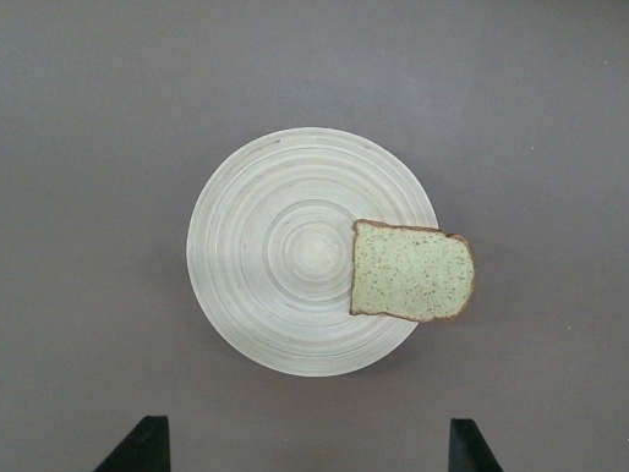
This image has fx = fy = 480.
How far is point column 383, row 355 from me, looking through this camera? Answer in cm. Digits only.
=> 56.5
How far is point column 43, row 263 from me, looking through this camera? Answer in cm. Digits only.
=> 61.7
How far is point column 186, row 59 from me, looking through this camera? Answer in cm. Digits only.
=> 57.3
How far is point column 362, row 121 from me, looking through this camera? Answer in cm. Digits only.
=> 56.9
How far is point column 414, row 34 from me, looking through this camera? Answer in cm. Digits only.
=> 55.2
